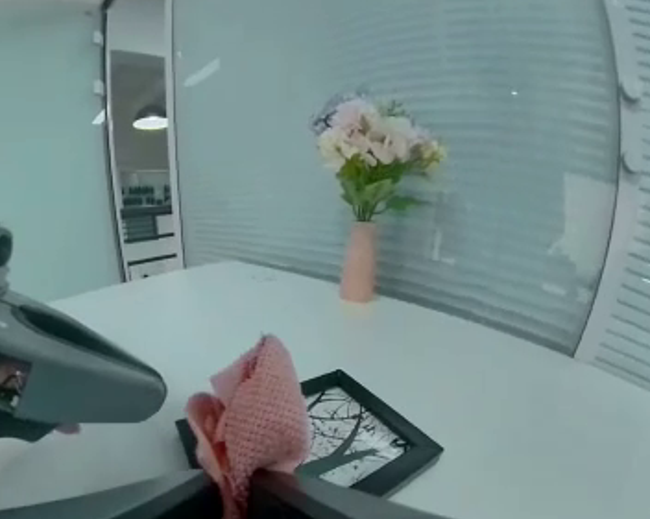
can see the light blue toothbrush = False
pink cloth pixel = column 259, row 407
